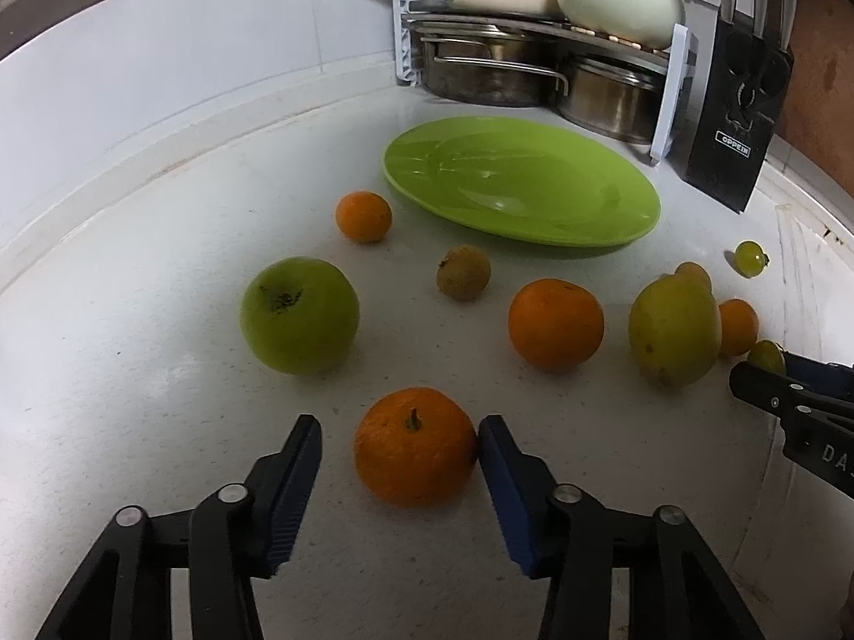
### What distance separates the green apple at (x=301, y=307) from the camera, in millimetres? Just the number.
133

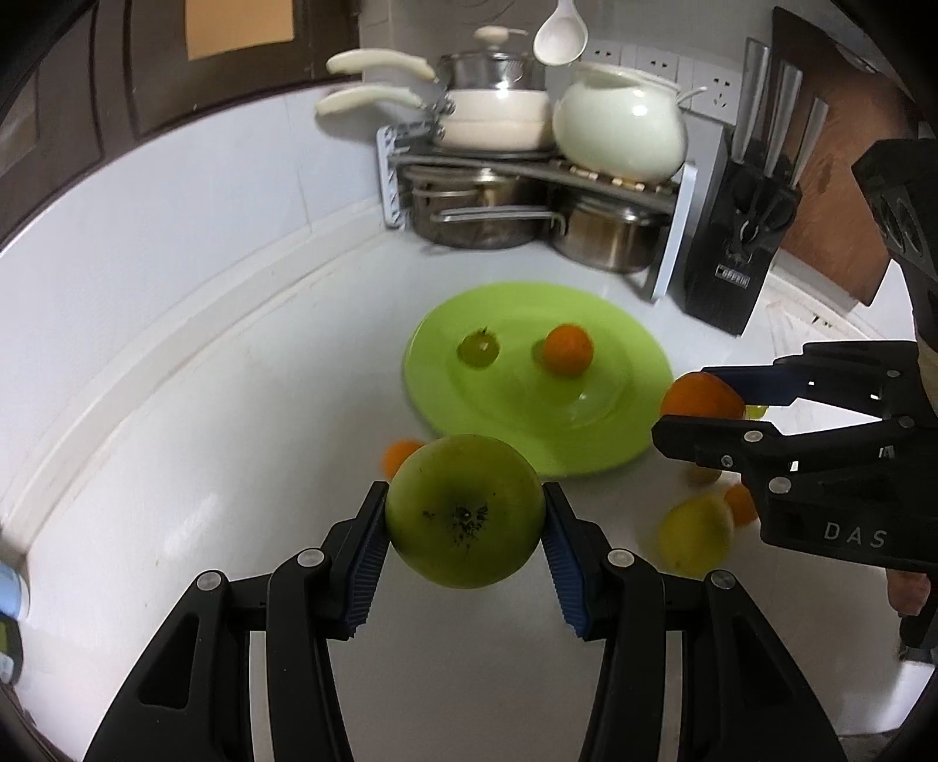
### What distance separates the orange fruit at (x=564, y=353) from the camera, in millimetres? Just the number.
264

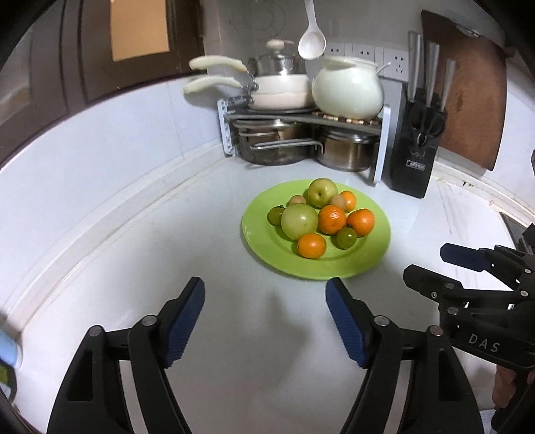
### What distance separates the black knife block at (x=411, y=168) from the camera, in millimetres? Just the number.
327

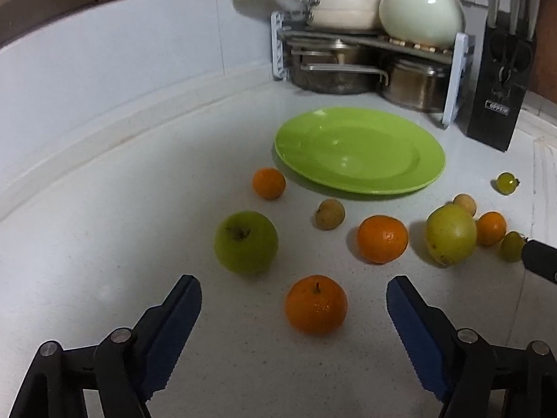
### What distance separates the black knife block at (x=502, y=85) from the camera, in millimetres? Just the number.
325

